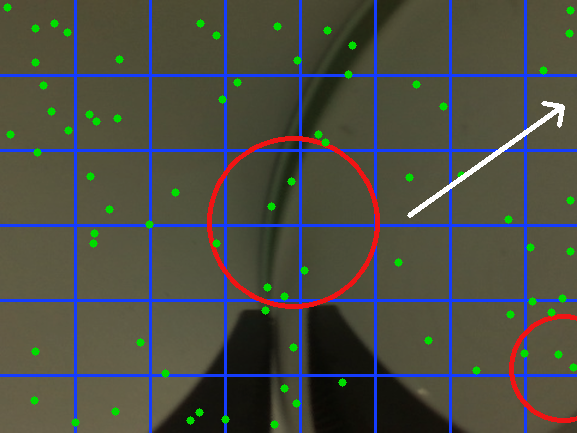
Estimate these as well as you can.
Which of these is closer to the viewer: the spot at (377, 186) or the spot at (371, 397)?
the spot at (371, 397)

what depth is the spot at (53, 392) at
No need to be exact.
6 in

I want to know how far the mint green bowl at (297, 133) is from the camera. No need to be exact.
6 in

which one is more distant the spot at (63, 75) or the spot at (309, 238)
the spot at (309, 238)

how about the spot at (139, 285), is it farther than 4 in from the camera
yes

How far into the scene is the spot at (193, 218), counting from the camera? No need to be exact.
6 in

